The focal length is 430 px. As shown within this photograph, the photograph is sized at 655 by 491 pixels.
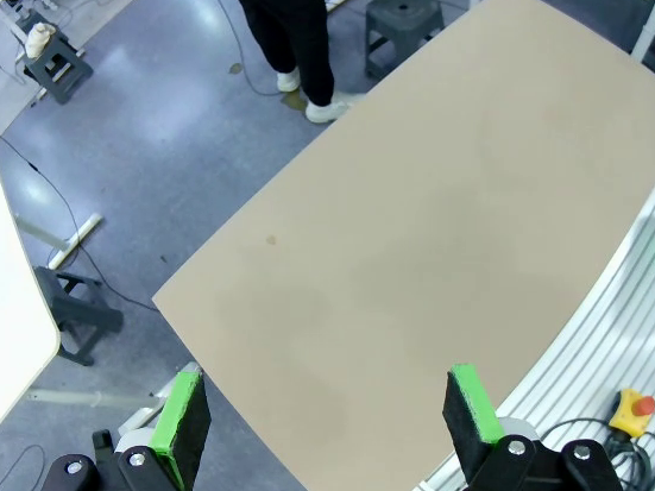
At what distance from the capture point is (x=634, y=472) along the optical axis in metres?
0.64

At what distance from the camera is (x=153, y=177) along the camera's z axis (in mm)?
2071

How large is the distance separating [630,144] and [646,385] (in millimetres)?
515

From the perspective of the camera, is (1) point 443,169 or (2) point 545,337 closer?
(2) point 545,337

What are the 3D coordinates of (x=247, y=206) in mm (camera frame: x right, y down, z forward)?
(-160, -79, 855)

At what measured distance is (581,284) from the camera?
0.68 metres

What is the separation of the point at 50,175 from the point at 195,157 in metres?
1.10

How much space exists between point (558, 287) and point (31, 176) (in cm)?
292.0

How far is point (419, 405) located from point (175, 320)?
48.3 cm

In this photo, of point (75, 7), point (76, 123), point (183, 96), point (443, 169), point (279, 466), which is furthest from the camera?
point (75, 7)

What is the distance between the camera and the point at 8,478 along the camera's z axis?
164.5cm

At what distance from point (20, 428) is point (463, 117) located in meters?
2.46

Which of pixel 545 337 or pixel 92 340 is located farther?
pixel 92 340

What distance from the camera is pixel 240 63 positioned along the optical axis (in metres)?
2.23

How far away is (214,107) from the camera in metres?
2.15

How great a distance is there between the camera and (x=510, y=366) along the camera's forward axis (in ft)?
2.15

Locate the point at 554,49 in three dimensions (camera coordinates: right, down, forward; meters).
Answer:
(0.542, -0.474, 0.859)

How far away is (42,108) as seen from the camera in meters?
2.58

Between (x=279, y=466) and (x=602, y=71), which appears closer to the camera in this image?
(x=602, y=71)

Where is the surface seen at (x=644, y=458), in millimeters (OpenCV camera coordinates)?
(654, 429, 631)

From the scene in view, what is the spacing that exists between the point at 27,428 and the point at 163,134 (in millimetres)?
1756

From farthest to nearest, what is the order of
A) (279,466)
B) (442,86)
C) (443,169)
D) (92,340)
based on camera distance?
(92,340) > (279,466) > (442,86) > (443,169)

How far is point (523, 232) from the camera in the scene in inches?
28.72
